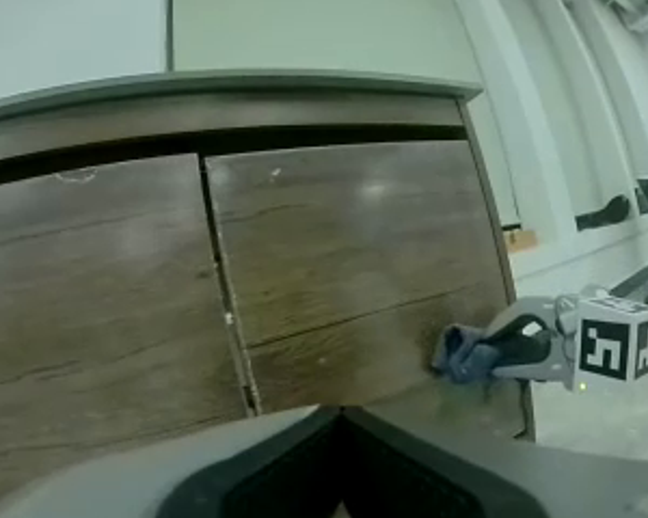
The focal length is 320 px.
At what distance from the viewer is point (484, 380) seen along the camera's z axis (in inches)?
15.87

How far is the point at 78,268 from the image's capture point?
10.63 inches

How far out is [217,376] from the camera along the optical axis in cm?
30.6

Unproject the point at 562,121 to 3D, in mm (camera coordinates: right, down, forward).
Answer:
(1454, -829, 1619)

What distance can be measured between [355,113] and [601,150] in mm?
2194

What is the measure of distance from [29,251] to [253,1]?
136.7cm

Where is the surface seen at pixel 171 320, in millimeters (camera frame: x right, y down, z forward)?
(-147, 60, 297)

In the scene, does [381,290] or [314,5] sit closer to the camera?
[381,290]

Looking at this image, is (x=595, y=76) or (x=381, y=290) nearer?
(x=381, y=290)

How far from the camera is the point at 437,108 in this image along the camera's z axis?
419mm

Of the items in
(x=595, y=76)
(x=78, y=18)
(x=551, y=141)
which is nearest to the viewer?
(x=78, y=18)

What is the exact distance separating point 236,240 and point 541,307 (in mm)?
343

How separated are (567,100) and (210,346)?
242.5cm

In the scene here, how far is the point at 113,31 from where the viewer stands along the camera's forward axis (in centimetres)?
76.8

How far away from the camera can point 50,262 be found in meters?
0.26

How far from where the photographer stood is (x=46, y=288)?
25.7 centimetres

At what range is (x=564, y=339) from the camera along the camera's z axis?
0.954 feet

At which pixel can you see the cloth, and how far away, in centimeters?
(465, 350), 36.9 centimeters
